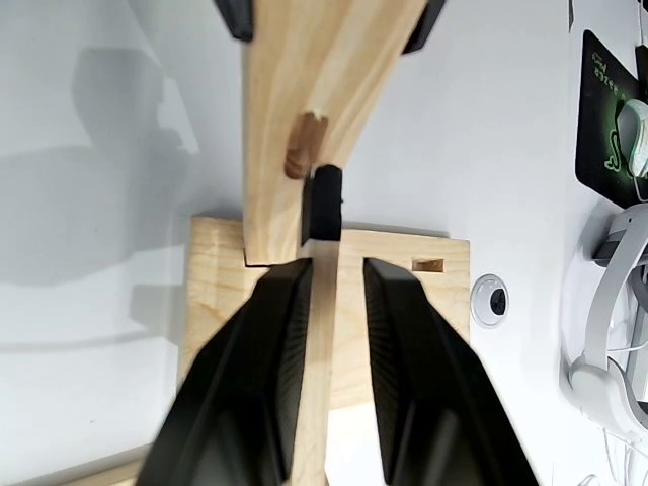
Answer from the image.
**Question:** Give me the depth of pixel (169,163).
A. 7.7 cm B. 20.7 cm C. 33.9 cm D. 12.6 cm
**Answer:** B

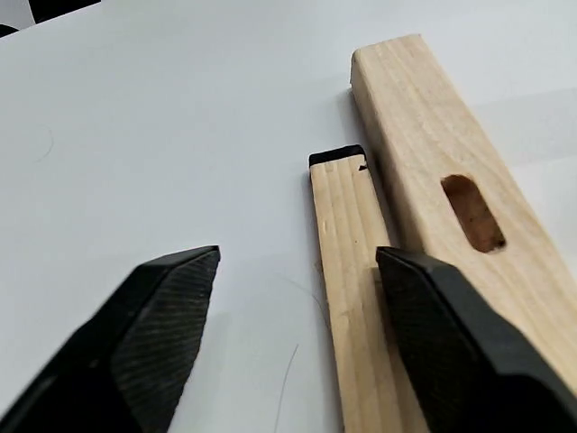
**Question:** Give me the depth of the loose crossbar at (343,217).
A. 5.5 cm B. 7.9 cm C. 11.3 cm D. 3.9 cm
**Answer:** C

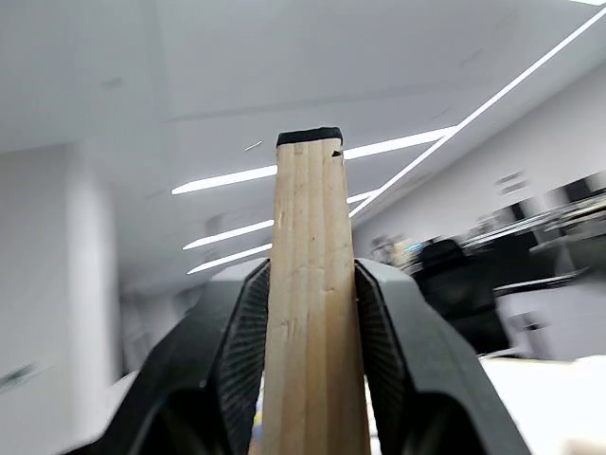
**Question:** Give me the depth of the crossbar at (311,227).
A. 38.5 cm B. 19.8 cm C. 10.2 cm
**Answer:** C

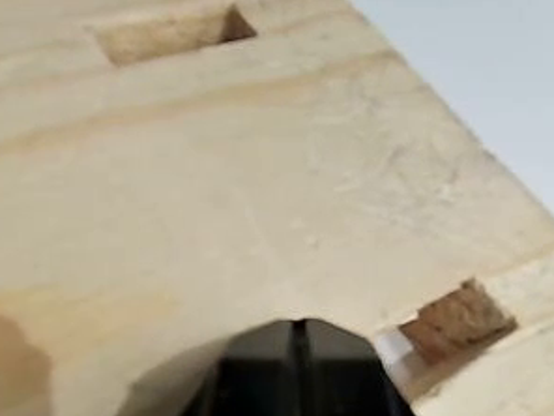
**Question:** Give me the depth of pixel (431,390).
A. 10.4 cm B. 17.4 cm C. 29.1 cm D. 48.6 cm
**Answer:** A

